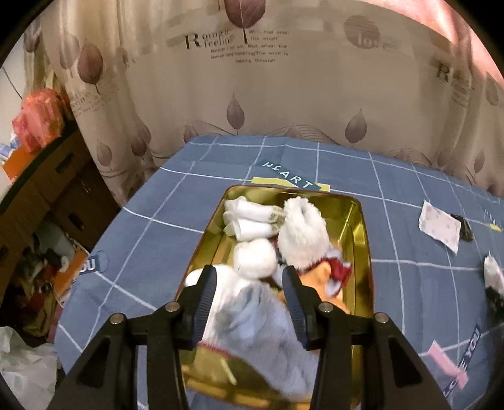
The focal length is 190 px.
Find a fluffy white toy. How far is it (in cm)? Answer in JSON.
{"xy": [302, 235], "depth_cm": 15.8}
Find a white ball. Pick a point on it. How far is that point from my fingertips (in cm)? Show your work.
Where the fingertips would meet: pixel (248, 268), depth ≈ 13.1 cm
White ball: pixel (255, 257), depth ≈ 17.2 cm
Forward = object depth − fingertip depth = 17.2 − 13.1 = 4.1 cm
Right of the fingertips ≈ 0.6 cm
Down from the fingertips ≈ 0.1 cm
Total distance = √(forward² + right² + down²) = √(4.1² + 0.6² + 0.1²) = 4.1 cm
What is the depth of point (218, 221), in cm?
23.1
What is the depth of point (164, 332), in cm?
5.9
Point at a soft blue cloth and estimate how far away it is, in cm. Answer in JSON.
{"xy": [255, 328], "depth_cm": 12.0}
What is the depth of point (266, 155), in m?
0.380
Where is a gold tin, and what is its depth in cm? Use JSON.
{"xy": [362, 227], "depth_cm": 18.8}
